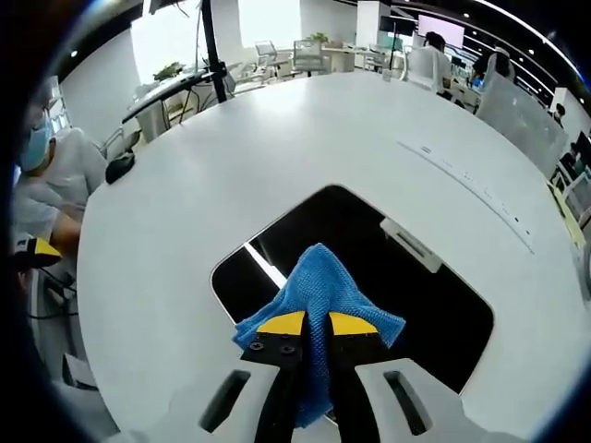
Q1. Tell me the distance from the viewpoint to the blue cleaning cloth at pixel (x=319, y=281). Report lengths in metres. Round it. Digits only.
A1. 0.12

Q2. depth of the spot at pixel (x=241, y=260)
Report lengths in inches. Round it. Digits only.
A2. 6

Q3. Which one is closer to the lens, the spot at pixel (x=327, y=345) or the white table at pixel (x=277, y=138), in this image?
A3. spot at pixel (x=327, y=345)

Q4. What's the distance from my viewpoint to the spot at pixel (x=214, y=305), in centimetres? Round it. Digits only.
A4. 14

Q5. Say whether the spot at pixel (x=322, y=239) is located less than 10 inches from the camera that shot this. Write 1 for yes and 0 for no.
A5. 1

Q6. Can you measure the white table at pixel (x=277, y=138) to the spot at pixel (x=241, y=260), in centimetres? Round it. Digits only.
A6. 21

